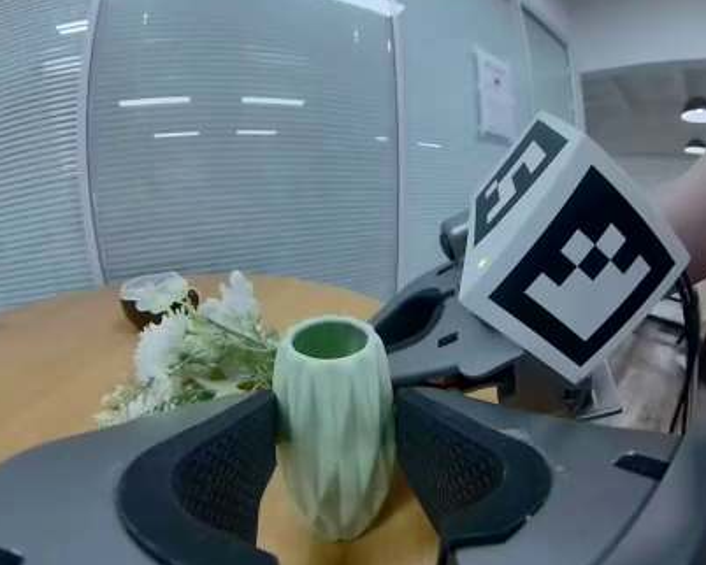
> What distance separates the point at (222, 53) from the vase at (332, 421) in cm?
approx. 98.7 centimeters
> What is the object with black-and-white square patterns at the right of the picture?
A white marker cube
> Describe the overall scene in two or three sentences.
A gripper's dark padded jaws reach over a round wooden table in an indoor space with glass partitions and blinds. On the table are a pale green container, white flowers with greenery and a small dark and clear object. Another gripper-like device bearing a white cube with black-and-white markers comes in from the right.
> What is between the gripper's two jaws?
A pale green vase
